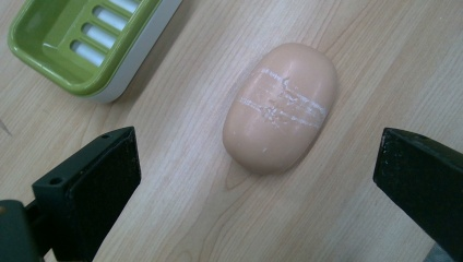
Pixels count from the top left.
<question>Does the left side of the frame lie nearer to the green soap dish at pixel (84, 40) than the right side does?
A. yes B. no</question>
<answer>A.</answer>
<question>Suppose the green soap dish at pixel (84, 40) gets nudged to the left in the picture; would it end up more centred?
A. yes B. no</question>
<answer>B.</answer>
